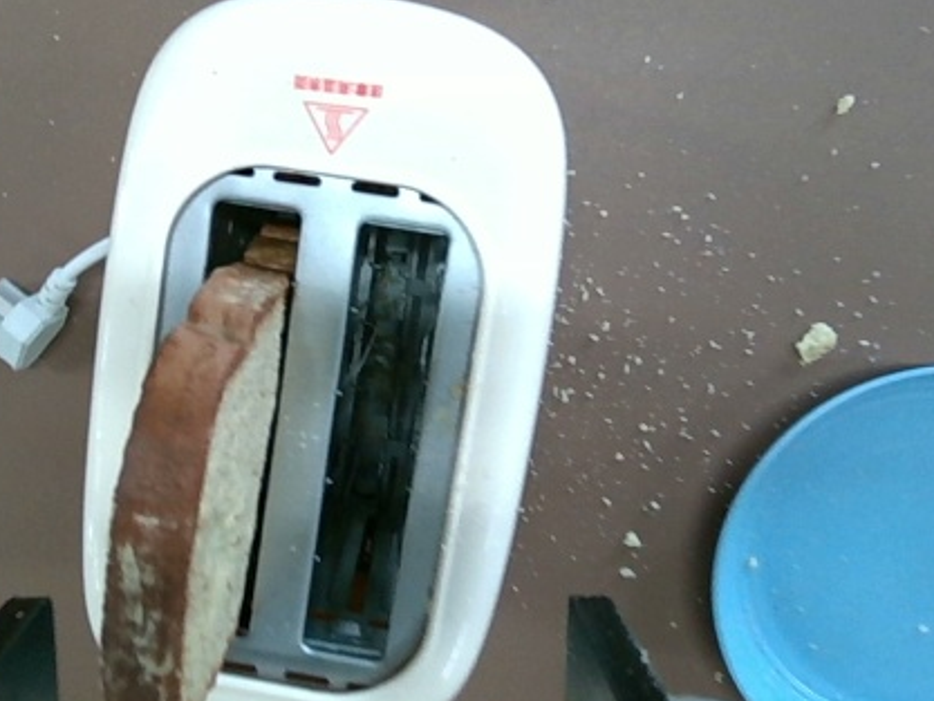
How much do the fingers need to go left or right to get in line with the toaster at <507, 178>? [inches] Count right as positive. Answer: +1.9
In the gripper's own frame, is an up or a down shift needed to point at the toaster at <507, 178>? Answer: up
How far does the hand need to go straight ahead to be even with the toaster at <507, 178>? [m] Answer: 0.076
